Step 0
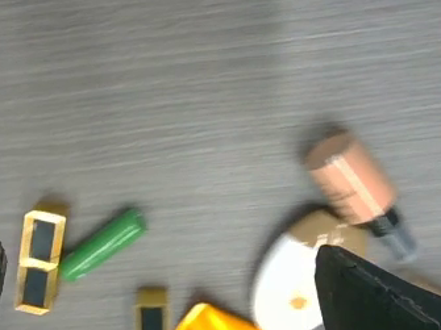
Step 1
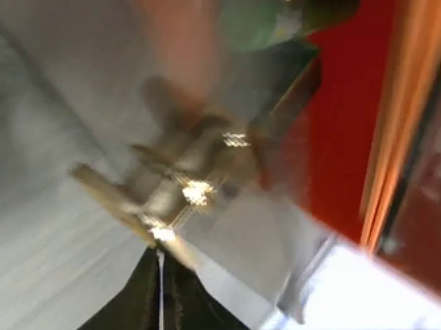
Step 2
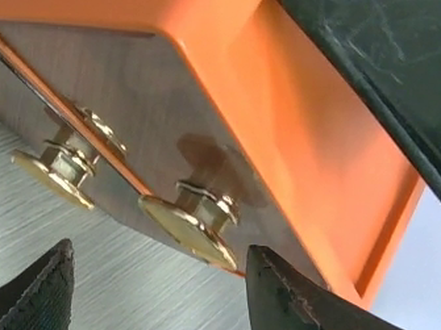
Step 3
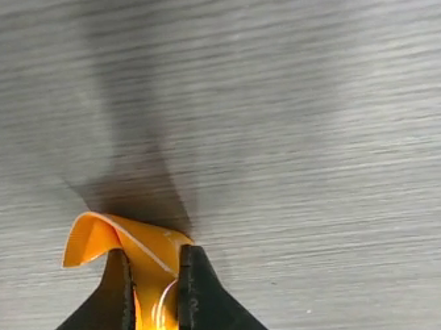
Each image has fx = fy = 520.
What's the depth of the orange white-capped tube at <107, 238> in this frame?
13.5 centimetres
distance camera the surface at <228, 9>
8.1 centimetres
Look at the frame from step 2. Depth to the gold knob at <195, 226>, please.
15.3 centimetres
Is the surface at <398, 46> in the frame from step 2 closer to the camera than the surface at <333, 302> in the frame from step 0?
yes
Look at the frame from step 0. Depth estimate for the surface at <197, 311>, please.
35.9 centimetres
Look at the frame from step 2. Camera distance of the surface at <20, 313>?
8.9 centimetres
